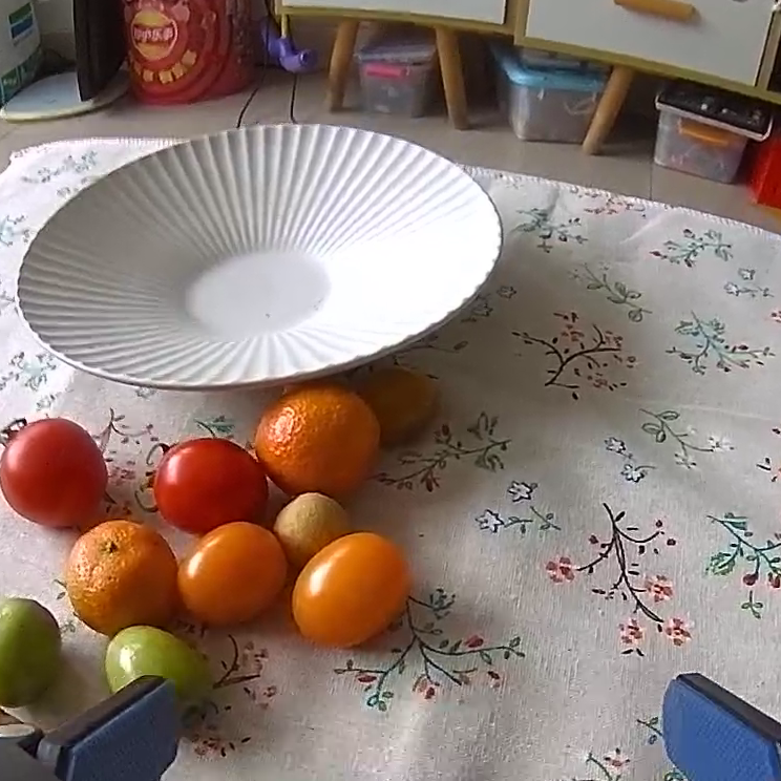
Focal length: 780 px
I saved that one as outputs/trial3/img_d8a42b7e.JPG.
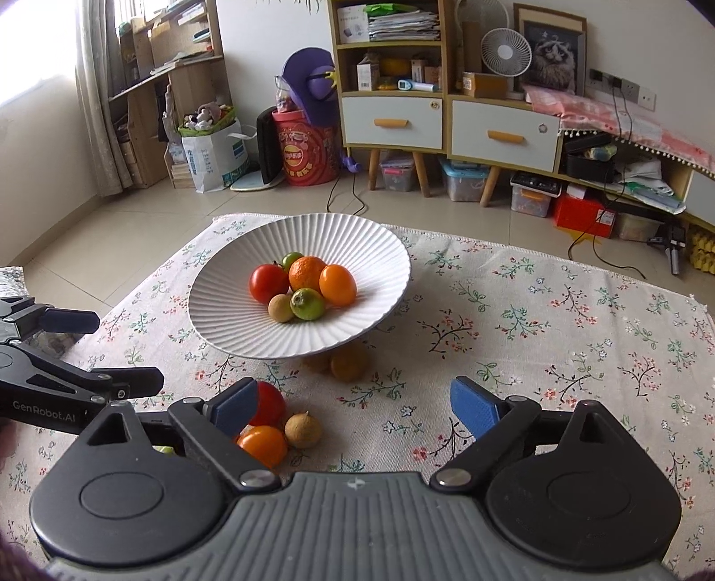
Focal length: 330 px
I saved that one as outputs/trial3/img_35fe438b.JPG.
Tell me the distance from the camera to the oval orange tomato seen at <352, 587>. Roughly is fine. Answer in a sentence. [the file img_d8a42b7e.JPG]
The depth of the oval orange tomato seen at <352, 587> is 0.22 m.
